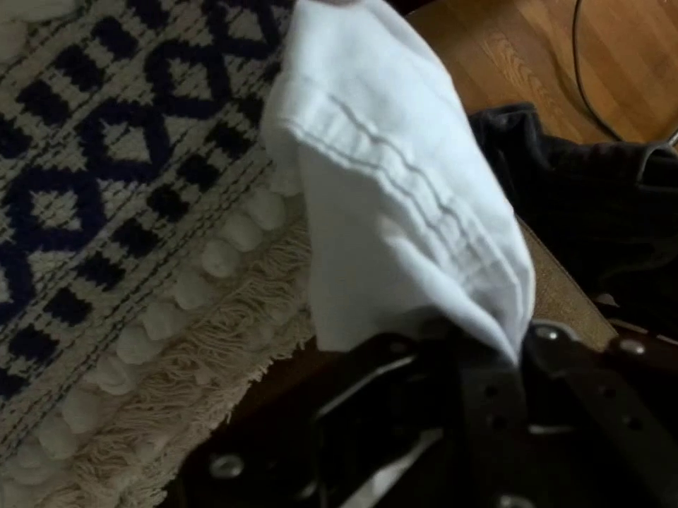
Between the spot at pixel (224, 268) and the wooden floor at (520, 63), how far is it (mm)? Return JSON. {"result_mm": 848}
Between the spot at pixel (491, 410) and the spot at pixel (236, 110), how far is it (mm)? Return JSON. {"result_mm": 217}
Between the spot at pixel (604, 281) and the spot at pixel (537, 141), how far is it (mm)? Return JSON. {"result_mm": 263}
